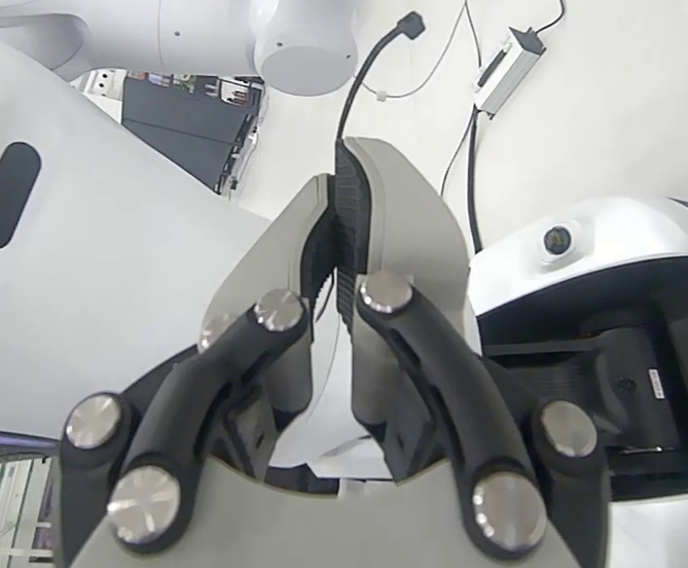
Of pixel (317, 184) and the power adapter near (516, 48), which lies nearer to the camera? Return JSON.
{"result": "pixel (317, 184)"}
